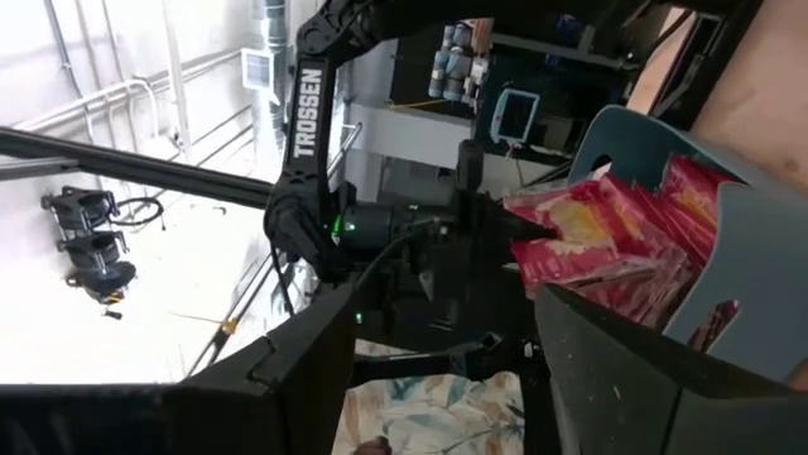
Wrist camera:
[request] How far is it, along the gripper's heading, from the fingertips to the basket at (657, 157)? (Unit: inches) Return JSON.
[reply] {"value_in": 13.6}
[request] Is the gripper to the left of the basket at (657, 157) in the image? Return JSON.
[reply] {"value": true}
